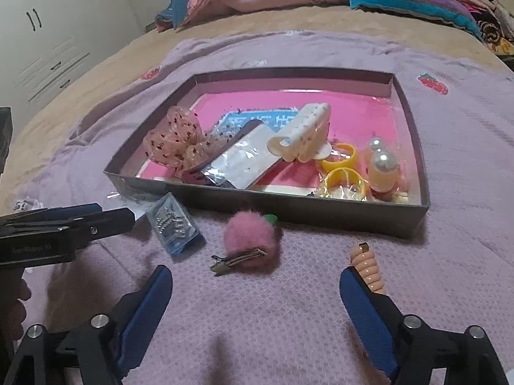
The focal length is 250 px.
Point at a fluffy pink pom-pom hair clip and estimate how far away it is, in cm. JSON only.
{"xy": [250, 233], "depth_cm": 16.3}
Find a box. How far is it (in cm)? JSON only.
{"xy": [350, 89], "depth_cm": 30.1}
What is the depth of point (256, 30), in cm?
66.7
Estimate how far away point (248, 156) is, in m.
0.225
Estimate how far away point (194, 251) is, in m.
0.197
